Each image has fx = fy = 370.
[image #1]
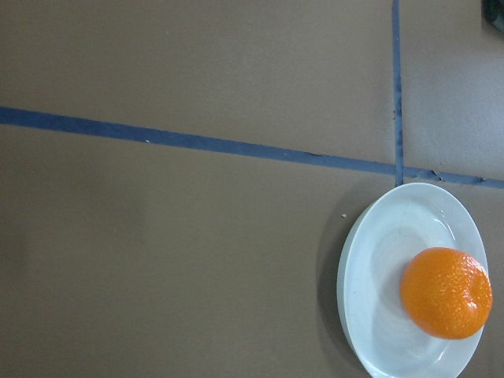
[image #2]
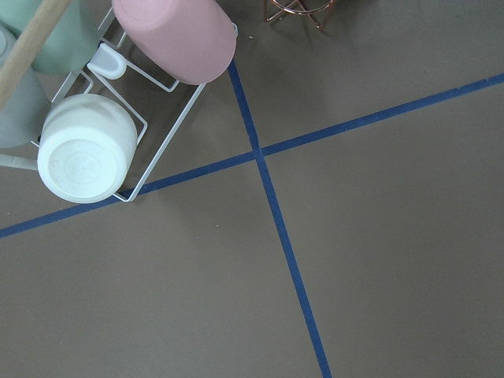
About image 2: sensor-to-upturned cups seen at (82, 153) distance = 245 mm.
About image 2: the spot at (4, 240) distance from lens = 411 mm.
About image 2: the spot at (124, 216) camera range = 410 mm.
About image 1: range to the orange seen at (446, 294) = 309 mm.
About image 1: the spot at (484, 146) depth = 416 mm.
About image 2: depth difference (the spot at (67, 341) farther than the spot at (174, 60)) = 106 mm.
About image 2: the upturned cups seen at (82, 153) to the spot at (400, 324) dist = 367 mm.
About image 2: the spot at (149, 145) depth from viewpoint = 408 mm.
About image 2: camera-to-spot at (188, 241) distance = 410 mm.
